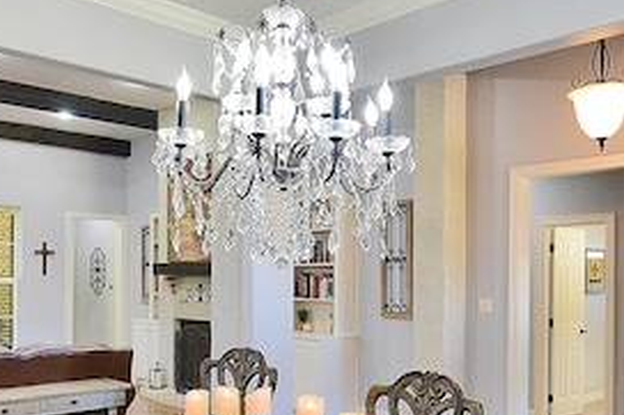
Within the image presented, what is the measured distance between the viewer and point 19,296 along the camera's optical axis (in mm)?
8569

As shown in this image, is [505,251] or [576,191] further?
[576,191]

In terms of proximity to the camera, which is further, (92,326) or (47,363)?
(92,326)

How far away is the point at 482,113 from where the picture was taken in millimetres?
5705

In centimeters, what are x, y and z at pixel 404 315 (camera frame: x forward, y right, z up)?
(594, 82, -98)

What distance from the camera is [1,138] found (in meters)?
8.42

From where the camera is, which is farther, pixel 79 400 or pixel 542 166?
pixel 542 166

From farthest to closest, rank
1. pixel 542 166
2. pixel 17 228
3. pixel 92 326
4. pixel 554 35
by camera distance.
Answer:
pixel 92 326
pixel 17 228
pixel 542 166
pixel 554 35

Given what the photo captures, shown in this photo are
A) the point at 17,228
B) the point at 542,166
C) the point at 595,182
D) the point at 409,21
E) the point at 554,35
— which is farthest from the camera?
the point at 17,228

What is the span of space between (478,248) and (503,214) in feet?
1.15

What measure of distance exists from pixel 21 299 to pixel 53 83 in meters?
3.14

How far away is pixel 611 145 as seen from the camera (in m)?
5.00

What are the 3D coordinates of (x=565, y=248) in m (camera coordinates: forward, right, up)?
(6.77, 2.53, -0.44)

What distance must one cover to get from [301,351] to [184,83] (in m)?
4.02

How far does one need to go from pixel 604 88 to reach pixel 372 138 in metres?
2.20

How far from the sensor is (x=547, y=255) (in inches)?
258

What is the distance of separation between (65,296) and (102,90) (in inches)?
126

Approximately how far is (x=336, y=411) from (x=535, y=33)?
403 cm

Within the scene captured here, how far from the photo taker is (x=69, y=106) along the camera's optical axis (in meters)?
7.28

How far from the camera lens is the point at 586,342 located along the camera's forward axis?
279 inches

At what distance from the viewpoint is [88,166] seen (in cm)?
934

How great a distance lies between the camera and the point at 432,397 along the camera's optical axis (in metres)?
2.21

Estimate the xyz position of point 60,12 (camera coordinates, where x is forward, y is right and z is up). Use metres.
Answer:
(3.57, -1.31, 0.99)
